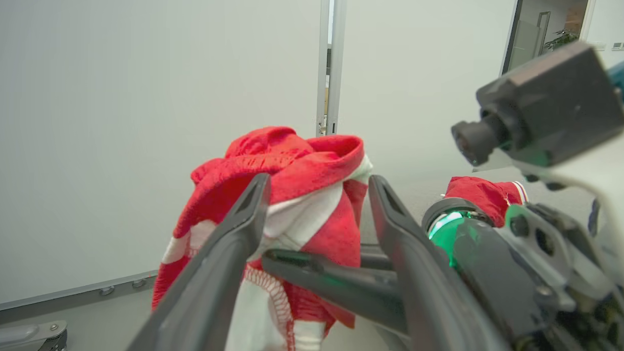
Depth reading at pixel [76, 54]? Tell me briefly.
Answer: Close to 50.3 cm.
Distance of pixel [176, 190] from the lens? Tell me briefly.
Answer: 69.6 cm or so.
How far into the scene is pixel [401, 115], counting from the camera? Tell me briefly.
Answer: Estimated at 100.2 cm.
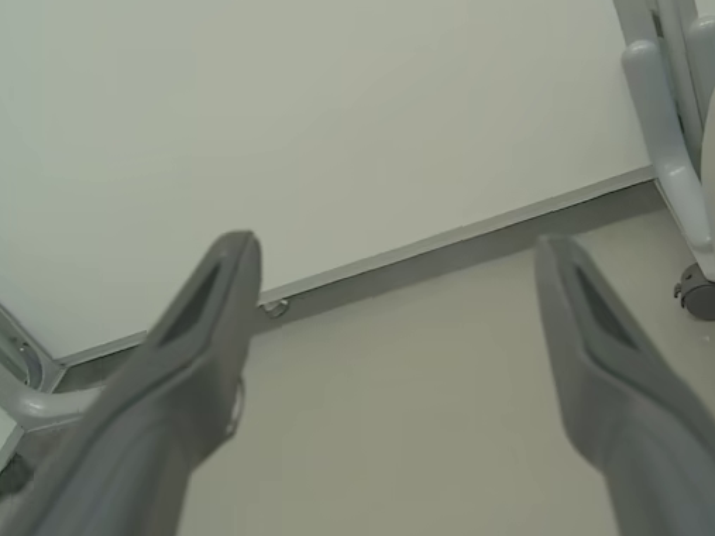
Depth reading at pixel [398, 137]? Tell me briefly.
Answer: Close to 82.2 cm.
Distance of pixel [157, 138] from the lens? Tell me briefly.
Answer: 85.6 cm or so.
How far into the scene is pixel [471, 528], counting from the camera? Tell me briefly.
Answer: Estimated at 67.1 cm.
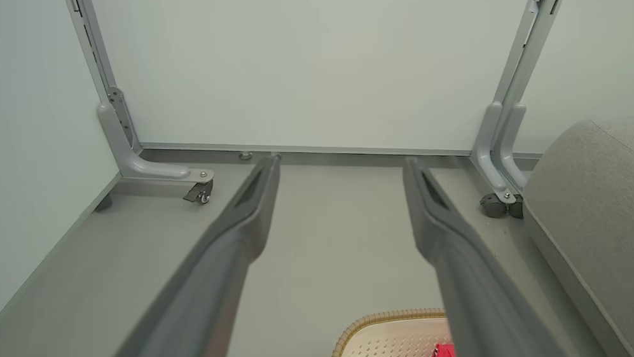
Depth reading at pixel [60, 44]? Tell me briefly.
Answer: Close to 53.3 cm.
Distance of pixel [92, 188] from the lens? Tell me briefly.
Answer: 66.6 cm or so.
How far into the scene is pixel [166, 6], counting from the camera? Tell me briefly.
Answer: Estimated at 64.1 cm.
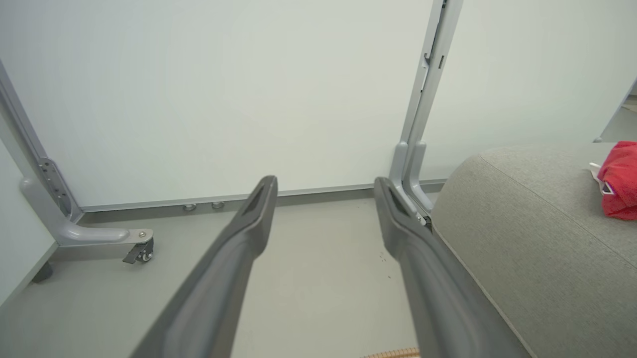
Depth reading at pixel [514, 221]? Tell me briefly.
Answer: Close to 42.7 cm.
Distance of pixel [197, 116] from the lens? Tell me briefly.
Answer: 60.1 cm or so.
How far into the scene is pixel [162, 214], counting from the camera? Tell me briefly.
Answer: Estimated at 76.7 cm.
